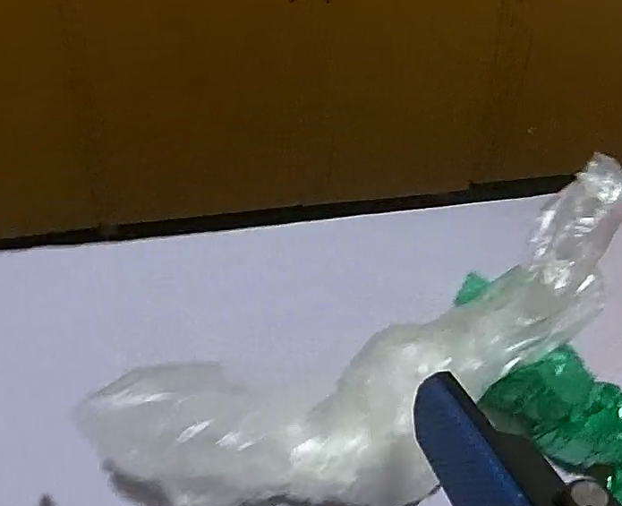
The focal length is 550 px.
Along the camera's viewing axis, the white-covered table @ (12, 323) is 0.218 metres out.
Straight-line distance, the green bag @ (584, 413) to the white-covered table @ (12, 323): 0.239 metres.
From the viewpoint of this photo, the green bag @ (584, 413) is 0.177 metres away.
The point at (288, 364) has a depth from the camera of 0.219 metres.
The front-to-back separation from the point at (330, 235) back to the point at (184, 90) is 0.558 metres.
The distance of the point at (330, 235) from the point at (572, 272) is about 0.142 metres.
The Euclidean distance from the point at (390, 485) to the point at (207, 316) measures 0.114 metres.
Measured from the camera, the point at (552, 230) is 0.171 metres away.
